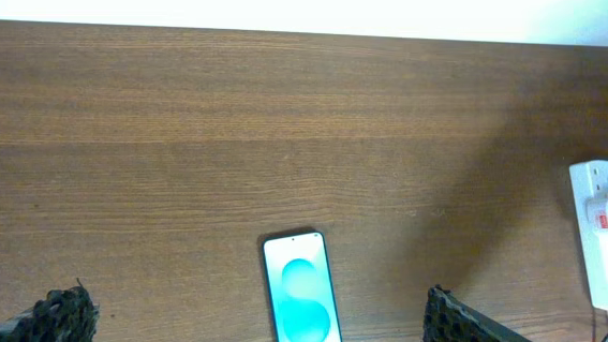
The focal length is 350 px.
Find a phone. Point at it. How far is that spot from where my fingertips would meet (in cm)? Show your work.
Where the fingertips would meet: pixel (262, 309), depth ≈ 9.5 cm
Phone: pixel (297, 265), depth ≈ 41.0 cm
Ahead = object depth - fingertip depth = 41.0 - 9.5 = 31.5 cm
Right of the fingertips ≈ 3.8 cm
Down from the fingertips ≈ 5.9 cm
Distance = √(ahead² + right² + down²) = √(31.5² + 3.8² + 5.9²) = 32.3 cm
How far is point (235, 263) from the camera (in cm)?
40.7
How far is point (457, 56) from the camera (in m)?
0.511
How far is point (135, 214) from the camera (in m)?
0.396
